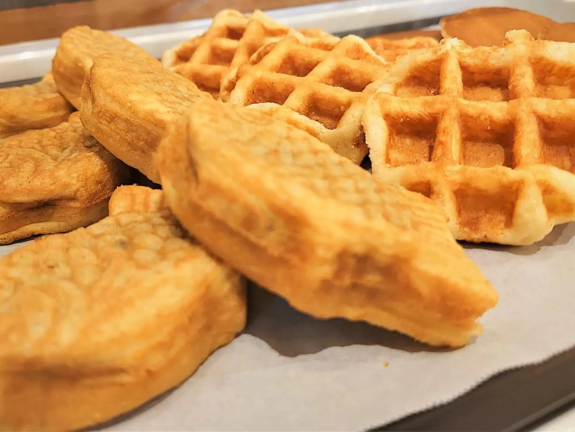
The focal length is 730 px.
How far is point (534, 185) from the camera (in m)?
0.302
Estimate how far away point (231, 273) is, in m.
0.269
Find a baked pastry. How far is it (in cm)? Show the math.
Location: (319, 225)
Endpoints: (163, 140), (479, 314)
Size in pixels = √((479 - 163)² + (314 - 140)²) = 361 px
Physical size ≈ 12.5 cm
Distance = focal length × physical size / size in pixels = 730 × 12.5 / 361 = 25.3 cm
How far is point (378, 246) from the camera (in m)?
0.246
